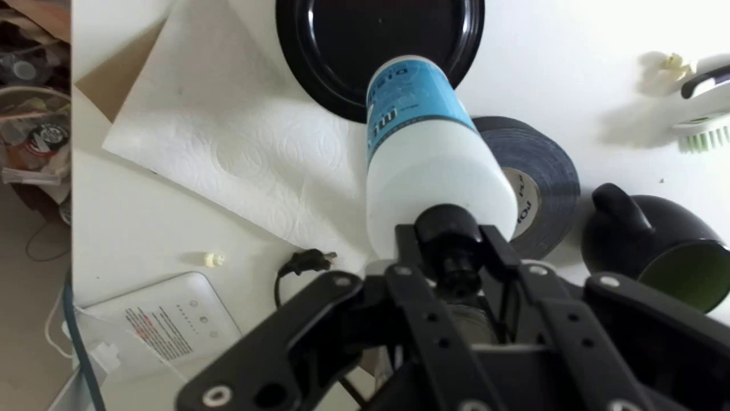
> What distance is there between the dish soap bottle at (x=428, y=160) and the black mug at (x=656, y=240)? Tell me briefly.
The distance is about 286 millimeters.
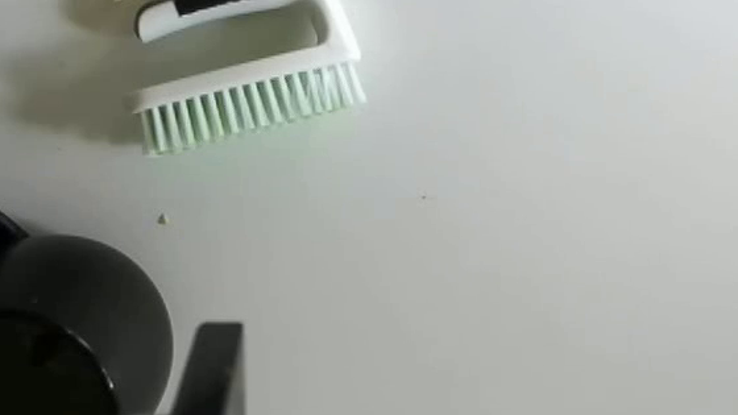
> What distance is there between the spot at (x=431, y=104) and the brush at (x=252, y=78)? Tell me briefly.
The distance is about 88 millimeters.
